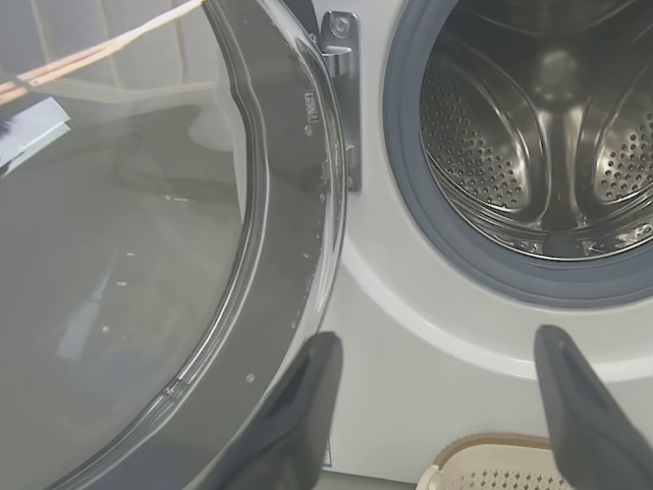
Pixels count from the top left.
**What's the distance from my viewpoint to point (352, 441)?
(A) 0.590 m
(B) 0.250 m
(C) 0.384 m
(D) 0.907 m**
A

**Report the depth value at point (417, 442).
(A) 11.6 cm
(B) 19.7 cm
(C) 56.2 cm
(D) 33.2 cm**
C

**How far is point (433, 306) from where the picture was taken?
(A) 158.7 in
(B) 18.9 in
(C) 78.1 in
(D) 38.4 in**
B

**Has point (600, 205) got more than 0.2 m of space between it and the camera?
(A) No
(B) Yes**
B

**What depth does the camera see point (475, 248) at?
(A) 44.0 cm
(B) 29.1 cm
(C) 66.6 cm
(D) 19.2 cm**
A

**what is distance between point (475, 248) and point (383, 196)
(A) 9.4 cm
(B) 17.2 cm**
A

